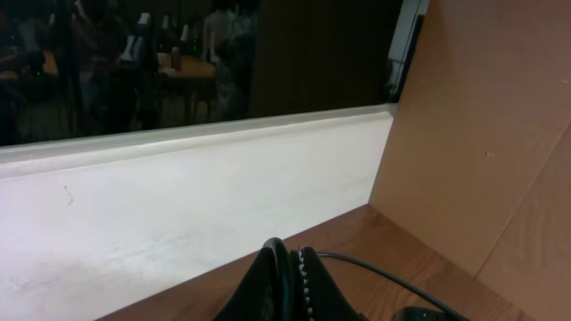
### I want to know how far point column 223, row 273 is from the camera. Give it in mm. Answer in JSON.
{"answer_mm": 735}

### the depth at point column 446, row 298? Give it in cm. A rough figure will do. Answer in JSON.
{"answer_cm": 77}

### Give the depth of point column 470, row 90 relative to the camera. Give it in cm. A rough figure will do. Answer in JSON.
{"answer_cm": 77}

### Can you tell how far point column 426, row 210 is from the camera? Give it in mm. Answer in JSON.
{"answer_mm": 938}

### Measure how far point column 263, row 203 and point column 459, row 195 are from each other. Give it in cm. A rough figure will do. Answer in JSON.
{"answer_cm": 58}

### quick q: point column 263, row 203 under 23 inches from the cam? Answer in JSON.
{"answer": false}

